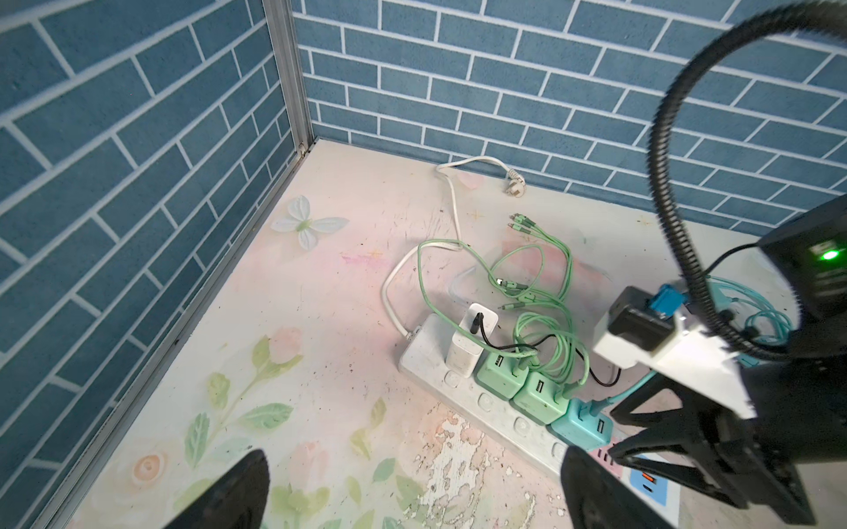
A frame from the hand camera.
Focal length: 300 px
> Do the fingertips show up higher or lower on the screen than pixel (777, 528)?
Higher
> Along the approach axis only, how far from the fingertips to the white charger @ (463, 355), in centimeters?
18.3 cm
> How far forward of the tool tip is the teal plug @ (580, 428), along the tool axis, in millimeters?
129 mm
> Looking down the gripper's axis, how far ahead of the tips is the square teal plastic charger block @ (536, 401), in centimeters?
15.1 cm
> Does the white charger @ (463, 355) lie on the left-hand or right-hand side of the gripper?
Right
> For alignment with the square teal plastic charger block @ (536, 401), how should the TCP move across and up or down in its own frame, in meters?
Right by 0.125 m / down by 0.134 m
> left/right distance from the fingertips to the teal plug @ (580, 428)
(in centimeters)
Right by 15.9 cm
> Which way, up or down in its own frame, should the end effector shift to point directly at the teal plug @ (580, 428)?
Down
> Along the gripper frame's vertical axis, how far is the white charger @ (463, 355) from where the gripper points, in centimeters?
Down by 10.7 cm
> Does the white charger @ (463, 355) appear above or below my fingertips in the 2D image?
Above
